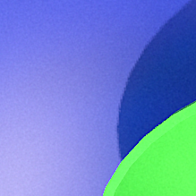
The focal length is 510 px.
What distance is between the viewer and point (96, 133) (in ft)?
0.54

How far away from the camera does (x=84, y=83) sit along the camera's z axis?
15.3 centimetres

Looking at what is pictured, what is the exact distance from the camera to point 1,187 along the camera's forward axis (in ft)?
0.58

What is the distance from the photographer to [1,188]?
17.7 cm

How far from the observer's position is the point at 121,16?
14.1 cm

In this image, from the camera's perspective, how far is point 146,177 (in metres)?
0.16

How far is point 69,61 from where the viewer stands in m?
0.15
